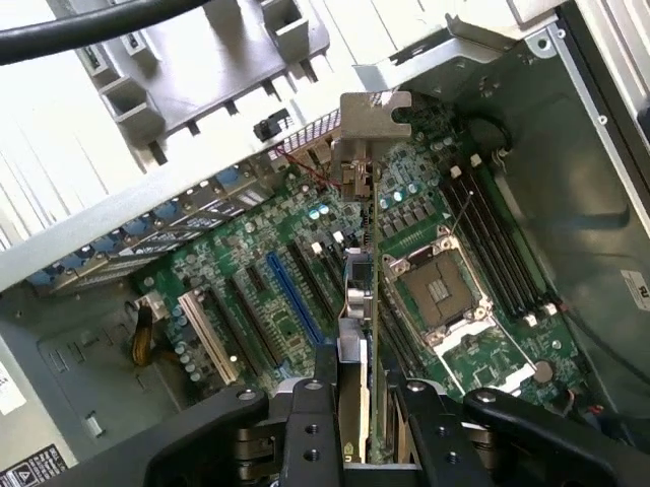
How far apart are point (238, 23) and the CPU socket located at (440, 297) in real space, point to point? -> About 30.7 cm.
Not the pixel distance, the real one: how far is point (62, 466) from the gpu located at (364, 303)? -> About 18.4 cm.
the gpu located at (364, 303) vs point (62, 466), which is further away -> Point (62, 466).
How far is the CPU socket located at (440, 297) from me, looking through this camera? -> About 35.6 cm.
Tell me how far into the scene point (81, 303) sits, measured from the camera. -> About 27.5 cm.
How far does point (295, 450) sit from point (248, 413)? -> About 2.3 cm.
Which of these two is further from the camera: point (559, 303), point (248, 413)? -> Point (559, 303).
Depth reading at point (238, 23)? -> About 35.8 cm.
